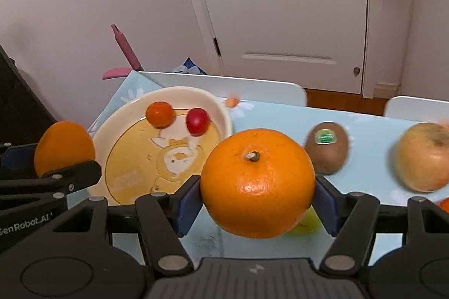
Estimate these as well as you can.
**Picture a shutter sliding up over the image from the bottom. Which gets covered first: the large orange seen at (256, 177) or the red fruit seen at (197, 118)? Format: JSON**
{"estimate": "the large orange"}

**If two balls were rolled at equal speed straight from the camera, one to the red fruit seen at (197, 118) and one to the large orange seen at (256, 177), which object would be hit first, the large orange seen at (256, 177) or the red fruit seen at (197, 118)? Format: JSON**
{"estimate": "the large orange"}

**With depth measured from the camera, does `depth(the red fruit seen at (197, 118)) < depth(the large orange seen at (256, 177))` hold? Format: JSON**
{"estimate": "no"}

